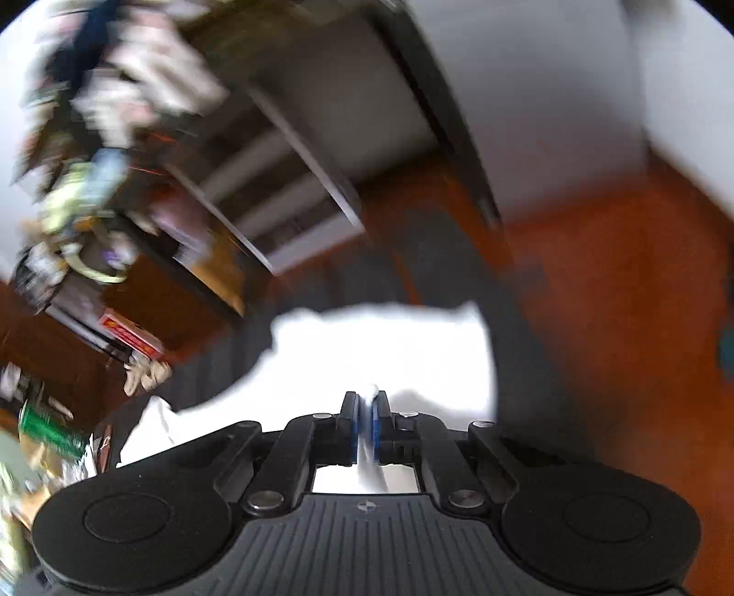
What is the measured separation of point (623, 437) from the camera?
484 mm

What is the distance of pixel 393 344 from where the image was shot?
0.224 metres

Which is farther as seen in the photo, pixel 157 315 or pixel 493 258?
pixel 157 315

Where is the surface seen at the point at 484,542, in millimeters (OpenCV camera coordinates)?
(18, 36, 44)

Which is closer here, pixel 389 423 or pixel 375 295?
pixel 389 423

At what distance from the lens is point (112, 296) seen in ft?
3.844

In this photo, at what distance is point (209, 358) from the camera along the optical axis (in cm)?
34.7

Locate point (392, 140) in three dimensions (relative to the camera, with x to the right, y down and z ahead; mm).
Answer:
(91, -690, 1190)

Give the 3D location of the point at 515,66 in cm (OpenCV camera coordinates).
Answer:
(30.1, -52.3, 51.1)

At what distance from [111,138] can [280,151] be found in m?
0.577

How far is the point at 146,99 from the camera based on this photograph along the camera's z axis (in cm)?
49.8

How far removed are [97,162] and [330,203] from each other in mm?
809

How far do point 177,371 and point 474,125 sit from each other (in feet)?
2.387

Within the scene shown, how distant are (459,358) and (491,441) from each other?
121 millimetres

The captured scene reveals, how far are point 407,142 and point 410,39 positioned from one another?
71.2cm

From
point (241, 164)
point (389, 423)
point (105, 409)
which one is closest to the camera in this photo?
point (389, 423)

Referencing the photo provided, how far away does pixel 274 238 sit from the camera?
50.15 inches

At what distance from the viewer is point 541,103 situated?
57.2cm

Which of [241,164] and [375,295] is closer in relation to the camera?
[375,295]

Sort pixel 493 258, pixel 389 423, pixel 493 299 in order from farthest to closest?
pixel 493 258
pixel 493 299
pixel 389 423

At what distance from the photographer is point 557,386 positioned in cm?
15.7

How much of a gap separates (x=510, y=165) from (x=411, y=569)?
0.854m

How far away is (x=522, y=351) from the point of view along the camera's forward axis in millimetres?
179
